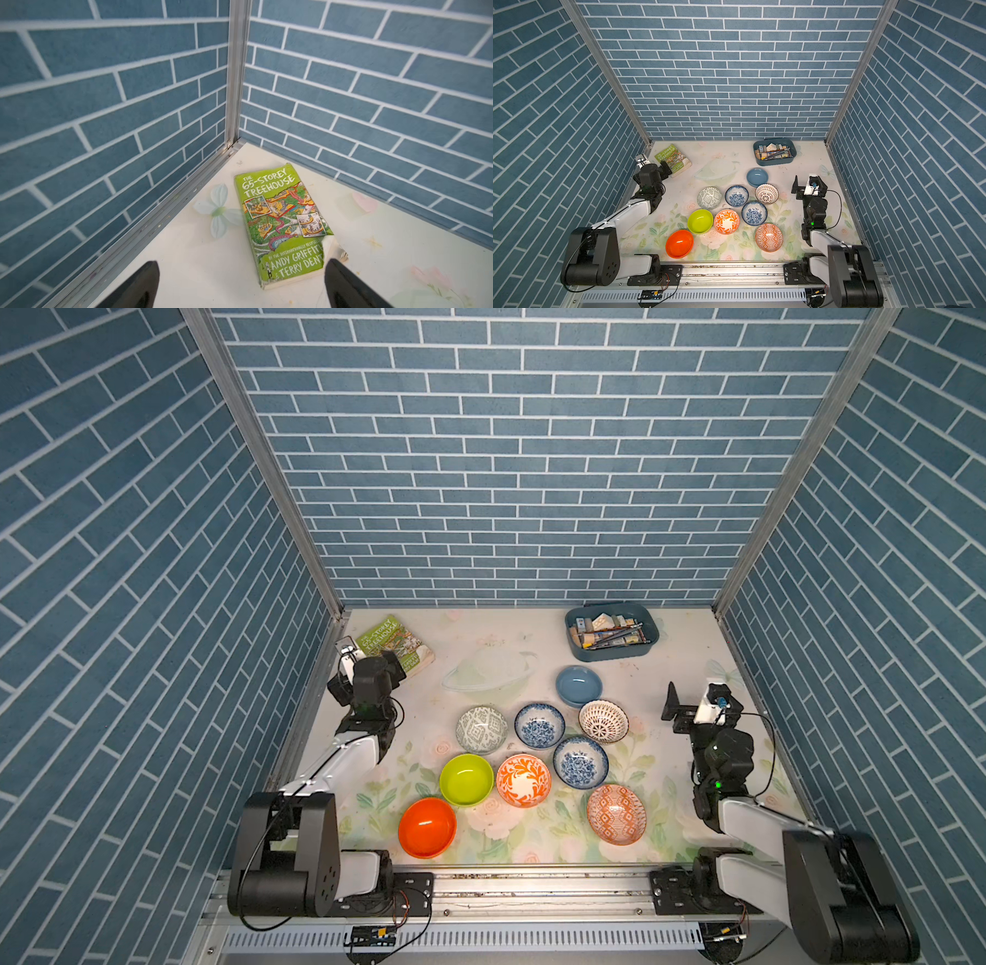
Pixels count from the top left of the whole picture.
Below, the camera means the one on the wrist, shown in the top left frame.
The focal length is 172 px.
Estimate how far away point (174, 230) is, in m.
0.30
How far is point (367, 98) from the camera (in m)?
0.33
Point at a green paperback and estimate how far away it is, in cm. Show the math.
Pixel: (282, 221)
Edge pixels: (273, 168), (301, 278)
Size in pixels = √((301 - 273)² + (278 - 168)²) = 114 px
Real size ≈ 19.4 cm
Distance = focal length × real size / size in pixels = 172 × 19.4 / 114 = 29.3 cm
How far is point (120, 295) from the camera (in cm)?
6.9
